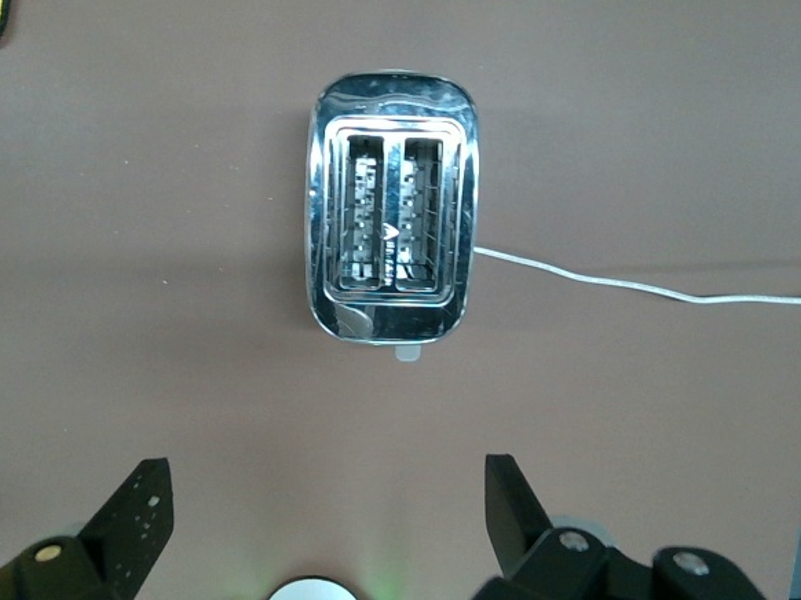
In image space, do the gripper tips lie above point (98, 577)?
yes
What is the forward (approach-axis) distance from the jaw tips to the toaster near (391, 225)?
33.4 centimetres
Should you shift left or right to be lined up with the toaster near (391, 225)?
right
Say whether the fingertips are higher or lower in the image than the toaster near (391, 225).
lower
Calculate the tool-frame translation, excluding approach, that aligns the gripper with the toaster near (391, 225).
3.9 centimetres right / 6.4 centimetres up
